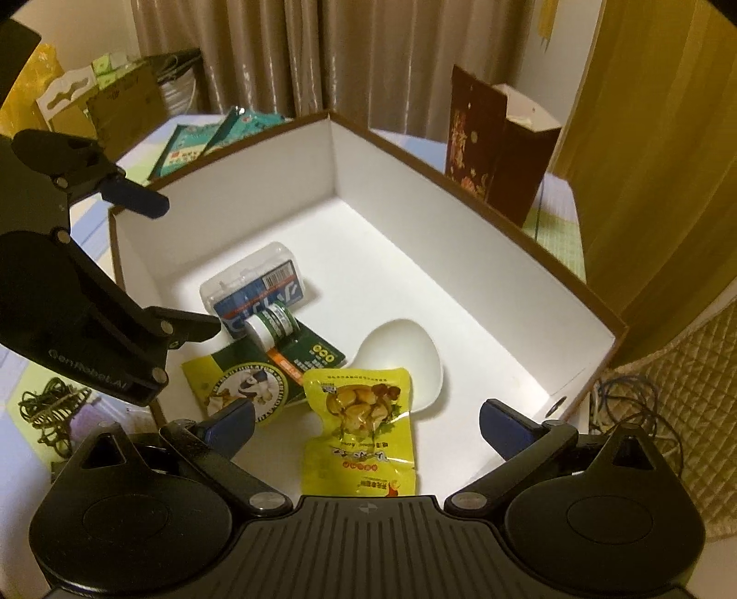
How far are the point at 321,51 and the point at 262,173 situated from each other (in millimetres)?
1138

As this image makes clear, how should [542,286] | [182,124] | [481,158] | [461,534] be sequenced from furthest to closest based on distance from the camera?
[182,124]
[481,158]
[542,286]
[461,534]

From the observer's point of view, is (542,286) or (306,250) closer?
(542,286)

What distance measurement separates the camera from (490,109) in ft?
0.846

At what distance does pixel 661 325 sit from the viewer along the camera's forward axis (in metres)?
0.590

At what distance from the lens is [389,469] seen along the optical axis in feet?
0.732

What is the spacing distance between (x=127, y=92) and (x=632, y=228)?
1512 millimetres

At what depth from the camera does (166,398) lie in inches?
6.78

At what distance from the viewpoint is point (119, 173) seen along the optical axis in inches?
5.95

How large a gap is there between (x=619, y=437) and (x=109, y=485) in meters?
0.121

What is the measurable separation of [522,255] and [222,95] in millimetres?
1655

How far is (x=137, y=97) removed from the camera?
863 millimetres

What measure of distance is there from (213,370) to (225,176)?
184mm

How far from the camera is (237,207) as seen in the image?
32.9 cm

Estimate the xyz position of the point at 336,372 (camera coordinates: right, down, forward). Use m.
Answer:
(-0.023, 0.040, 0.253)

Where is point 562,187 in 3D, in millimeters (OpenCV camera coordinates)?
(297, -200, 436)

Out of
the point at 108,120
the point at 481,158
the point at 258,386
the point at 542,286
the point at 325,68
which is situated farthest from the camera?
the point at 325,68

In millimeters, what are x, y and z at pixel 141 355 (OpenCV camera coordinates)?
(-83, 14, 107)

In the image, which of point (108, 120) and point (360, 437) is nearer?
point (360, 437)

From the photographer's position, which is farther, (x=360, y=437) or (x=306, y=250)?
(x=306, y=250)

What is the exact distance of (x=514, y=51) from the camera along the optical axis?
33.56 inches

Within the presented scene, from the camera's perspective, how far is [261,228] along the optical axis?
37.0 cm

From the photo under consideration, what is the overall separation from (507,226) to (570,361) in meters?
0.109
